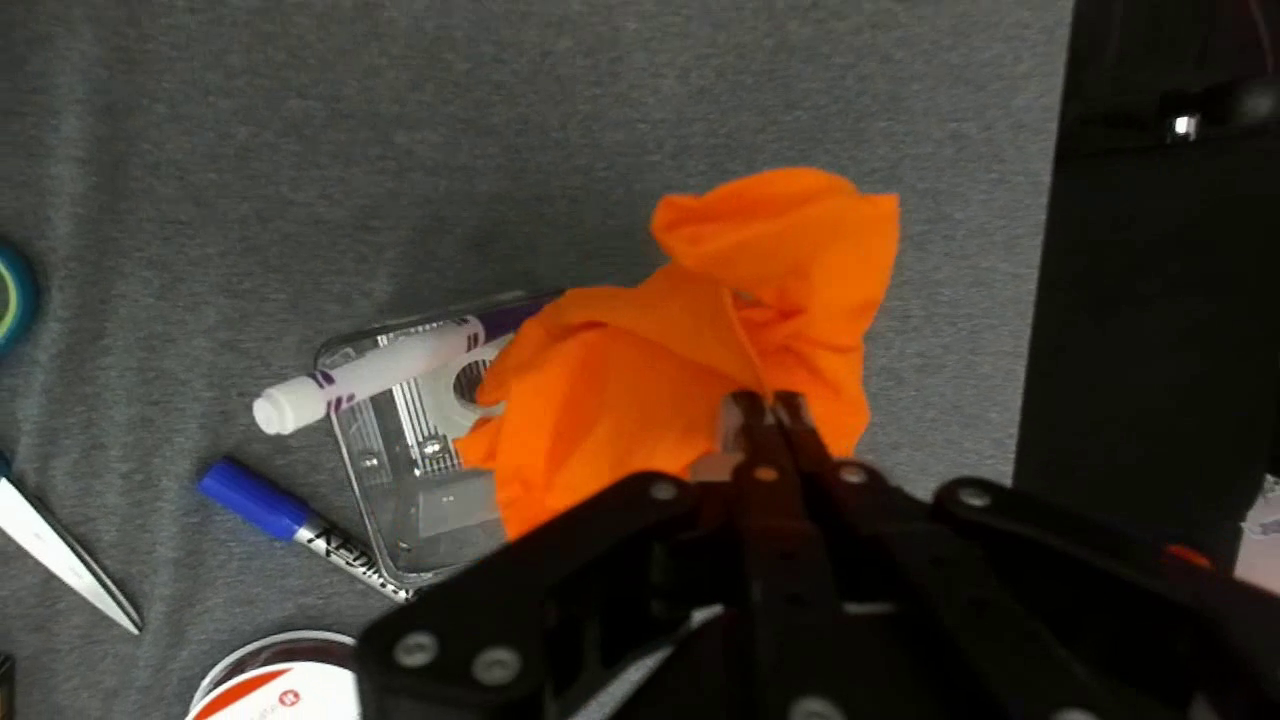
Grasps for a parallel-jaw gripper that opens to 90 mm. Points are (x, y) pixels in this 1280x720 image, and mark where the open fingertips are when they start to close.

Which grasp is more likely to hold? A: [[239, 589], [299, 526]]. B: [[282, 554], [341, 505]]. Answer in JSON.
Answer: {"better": "B", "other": "finger_hits_object"}

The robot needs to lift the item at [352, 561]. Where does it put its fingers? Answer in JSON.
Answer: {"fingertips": [[264, 547], [319, 482]]}

